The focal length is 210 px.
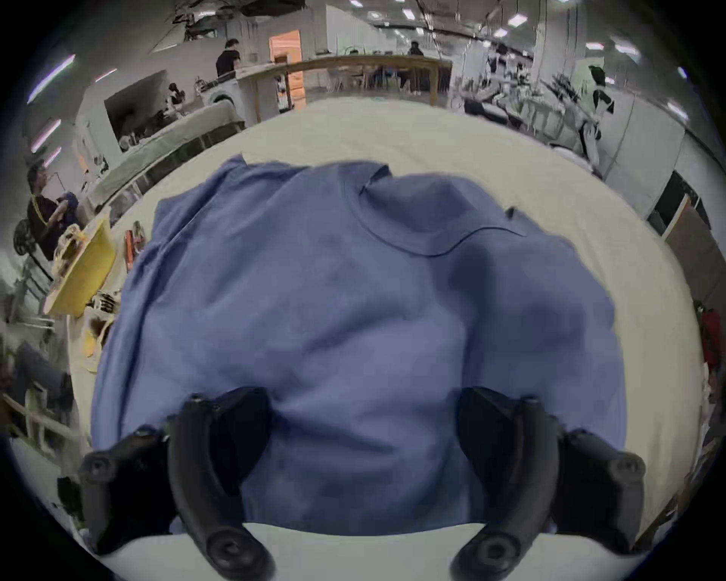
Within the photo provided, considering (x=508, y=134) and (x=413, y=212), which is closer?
(x=413, y=212)

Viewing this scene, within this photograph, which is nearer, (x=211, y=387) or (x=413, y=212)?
(x=211, y=387)

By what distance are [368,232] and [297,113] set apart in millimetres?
702

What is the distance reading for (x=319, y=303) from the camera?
0.377ft

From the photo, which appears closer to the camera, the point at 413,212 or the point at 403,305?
the point at 403,305

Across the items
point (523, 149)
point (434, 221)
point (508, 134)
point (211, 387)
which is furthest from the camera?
point (508, 134)

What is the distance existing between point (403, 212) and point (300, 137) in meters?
0.34

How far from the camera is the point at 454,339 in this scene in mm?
107

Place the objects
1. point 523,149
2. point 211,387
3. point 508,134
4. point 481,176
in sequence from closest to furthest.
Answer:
point 211,387 → point 481,176 → point 523,149 → point 508,134

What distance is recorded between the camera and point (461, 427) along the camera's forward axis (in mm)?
86

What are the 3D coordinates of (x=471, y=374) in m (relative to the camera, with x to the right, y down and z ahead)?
(0.059, 0.045, 0.102)

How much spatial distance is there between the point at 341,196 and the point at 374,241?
0.04 metres

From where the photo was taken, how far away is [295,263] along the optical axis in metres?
0.13

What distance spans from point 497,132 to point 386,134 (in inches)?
16.48

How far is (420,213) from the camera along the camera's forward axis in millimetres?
141

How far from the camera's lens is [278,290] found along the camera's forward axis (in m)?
0.12

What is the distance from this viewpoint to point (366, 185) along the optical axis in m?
0.16

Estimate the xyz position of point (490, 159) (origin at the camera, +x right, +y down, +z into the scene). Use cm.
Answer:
(21.3, -22.1, 27.6)

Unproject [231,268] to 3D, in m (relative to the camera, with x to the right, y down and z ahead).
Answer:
(-0.091, -0.015, 0.130)

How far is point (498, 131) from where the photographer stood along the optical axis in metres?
0.46

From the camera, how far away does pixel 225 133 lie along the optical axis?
1.09m

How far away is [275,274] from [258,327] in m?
0.03

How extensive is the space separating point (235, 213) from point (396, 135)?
1.035 feet
